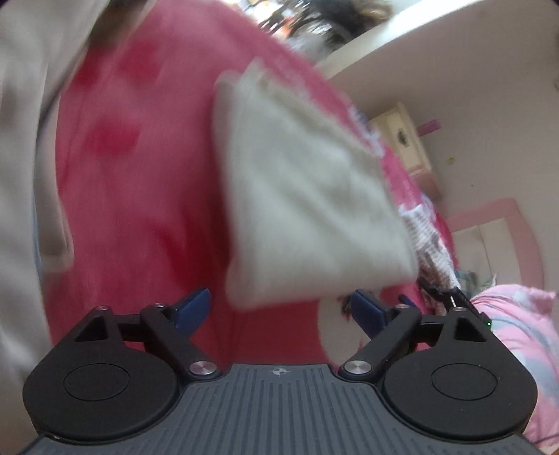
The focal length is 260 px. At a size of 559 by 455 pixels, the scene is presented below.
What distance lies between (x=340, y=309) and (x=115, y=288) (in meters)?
0.253

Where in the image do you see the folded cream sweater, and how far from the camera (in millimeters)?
(307, 196), 242 millimeters

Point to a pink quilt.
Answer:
(517, 319)

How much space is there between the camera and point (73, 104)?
14.0 cm

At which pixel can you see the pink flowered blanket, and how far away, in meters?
[140, 217], 0.171 meters

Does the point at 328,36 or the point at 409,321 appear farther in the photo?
the point at 328,36

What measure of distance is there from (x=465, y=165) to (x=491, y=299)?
0.986 m

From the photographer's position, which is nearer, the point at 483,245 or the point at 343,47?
the point at 483,245

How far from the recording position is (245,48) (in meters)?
0.341

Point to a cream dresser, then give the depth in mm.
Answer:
(402, 140), 1361 mm

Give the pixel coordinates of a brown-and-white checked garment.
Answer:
[430, 238]

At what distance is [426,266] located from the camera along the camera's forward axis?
2.004 feet

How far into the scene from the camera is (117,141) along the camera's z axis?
16.9 centimetres

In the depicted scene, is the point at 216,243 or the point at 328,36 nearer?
the point at 216,243

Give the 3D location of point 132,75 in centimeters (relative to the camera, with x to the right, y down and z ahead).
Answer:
(-14.3, -15.0, 18.9)

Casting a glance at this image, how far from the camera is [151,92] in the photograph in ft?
0.668

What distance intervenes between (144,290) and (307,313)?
170 mm

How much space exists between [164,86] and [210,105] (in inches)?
2.31

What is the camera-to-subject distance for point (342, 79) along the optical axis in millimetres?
1426

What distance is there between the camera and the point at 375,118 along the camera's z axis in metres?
1.543

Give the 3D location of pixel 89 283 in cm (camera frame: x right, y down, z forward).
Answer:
(-11.9, 3.2, 12.9)

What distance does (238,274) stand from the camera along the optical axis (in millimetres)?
176
